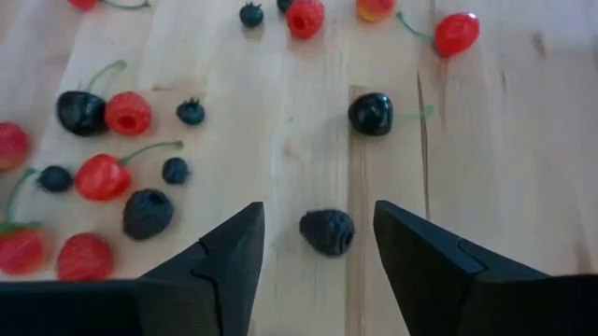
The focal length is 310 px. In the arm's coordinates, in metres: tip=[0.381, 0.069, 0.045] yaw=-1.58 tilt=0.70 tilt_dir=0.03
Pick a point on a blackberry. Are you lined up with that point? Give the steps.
Blackberry: at (327, 232)
Spot straight below the gripper: (322, 232)
Offset right in the image ≈ 0.003 m
Offset up in the image ≈ 0.000 m
Image right, in the arm's axes = (cos(yaw), sin(yaw)) = (cos(-1.58), sin(-1.58)) = (-0.009, -1.000)
Image up, in the arm's axes = (-sin(yaw), cos(yaw)) = (1.000, -0.009)
Move = offset right × image right + offset up × image up = 0.003 × (-0.009, -1.000) + 0.000 × (1.000, -0.009) = (0.000, -0.003) m
Target = tip + move = (0.381, 0.069) + (0.000, -0.003) = (0.381, 0.066) m
Distance to move = √(0.000² + (-0.003)²) = 0.003 m
Lined up (within 0.02 m)? 0.003 < 0.02, so yes
